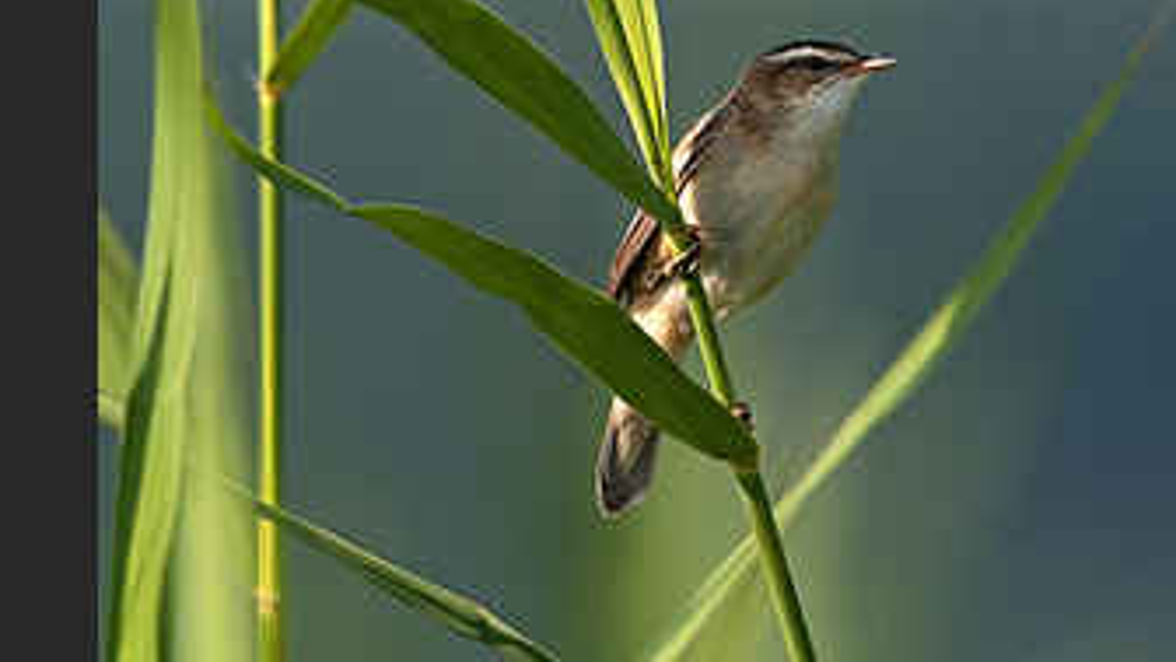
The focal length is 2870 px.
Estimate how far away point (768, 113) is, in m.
0.616
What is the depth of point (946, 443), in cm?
59.8
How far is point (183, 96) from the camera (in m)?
0.364
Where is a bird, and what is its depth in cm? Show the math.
Position in the image: (733, 222)
Opposite edges: (596, 499), (827, 40)
Apparent span = √((827 - 596)² + (499 - 40)²) = 514 px
True span ≈ 11.0 cm
Distance = focal length · true span / apparent span = 2870 · 11.0 / 514 = 61.4 cm
